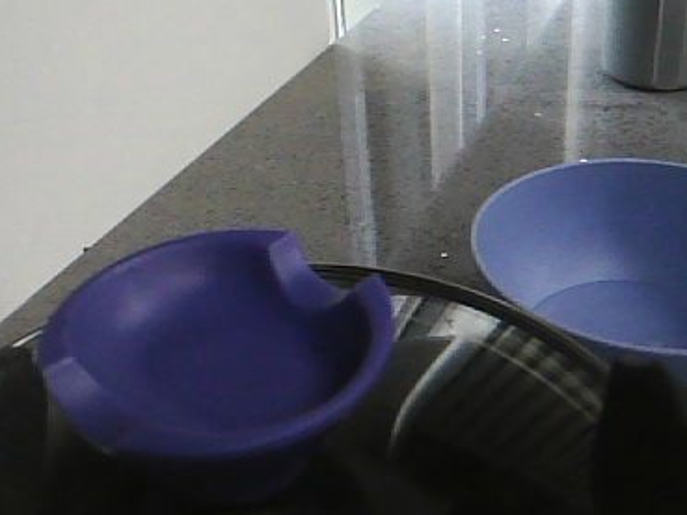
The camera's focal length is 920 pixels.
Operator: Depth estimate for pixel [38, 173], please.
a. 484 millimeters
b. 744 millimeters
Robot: a
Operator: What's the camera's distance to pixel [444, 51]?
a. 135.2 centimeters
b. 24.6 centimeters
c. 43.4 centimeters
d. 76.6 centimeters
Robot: d
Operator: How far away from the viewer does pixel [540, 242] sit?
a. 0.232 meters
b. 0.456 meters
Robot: b
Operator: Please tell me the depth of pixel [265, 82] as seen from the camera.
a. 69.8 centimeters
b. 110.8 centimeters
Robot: a
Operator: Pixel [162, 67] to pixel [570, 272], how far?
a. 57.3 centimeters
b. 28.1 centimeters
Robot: b
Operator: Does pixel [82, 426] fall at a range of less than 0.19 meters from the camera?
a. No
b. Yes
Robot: b
